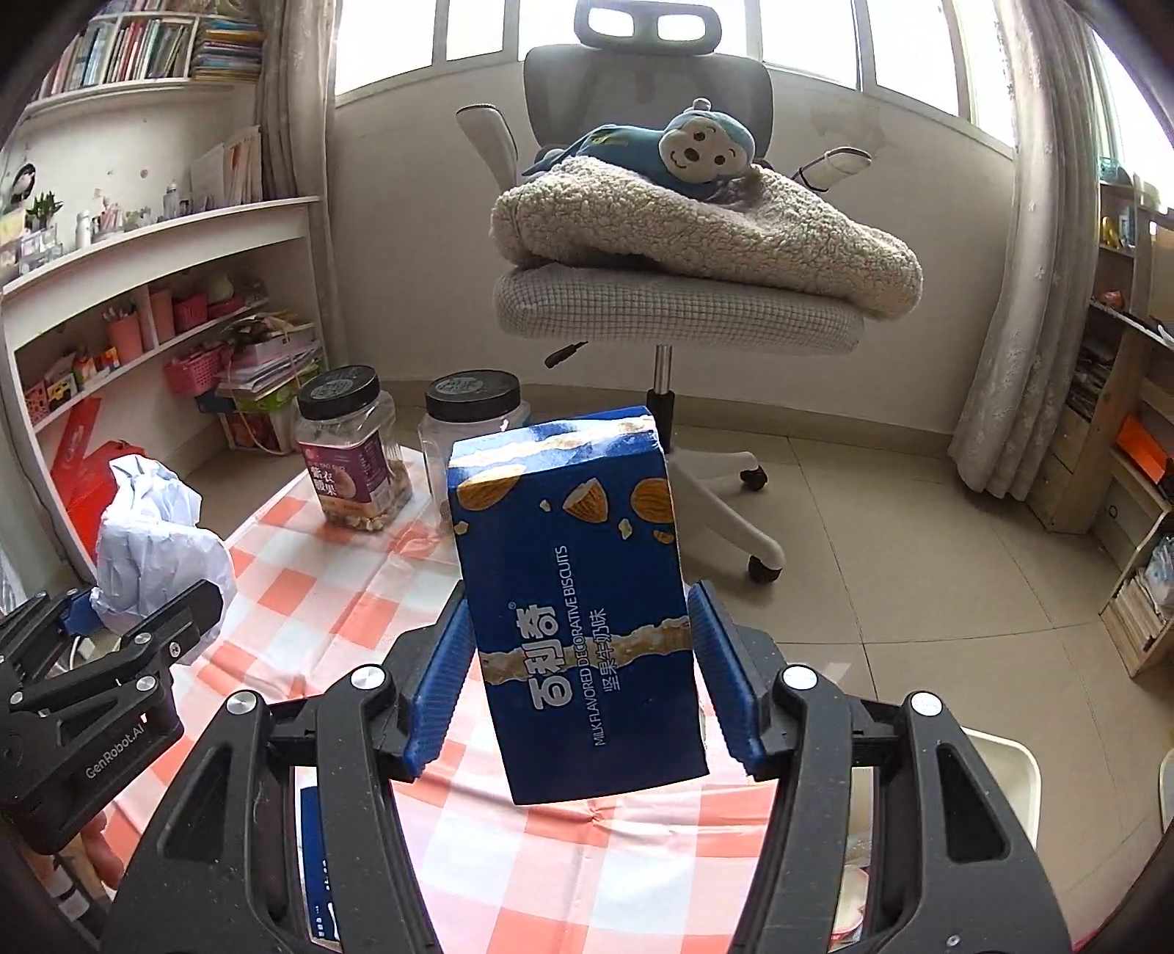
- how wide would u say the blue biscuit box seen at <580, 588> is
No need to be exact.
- Approx. 5 cm
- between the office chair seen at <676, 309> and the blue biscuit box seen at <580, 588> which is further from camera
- The office chair
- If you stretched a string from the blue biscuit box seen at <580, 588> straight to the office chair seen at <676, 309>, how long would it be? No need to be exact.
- Approx. 39 cm
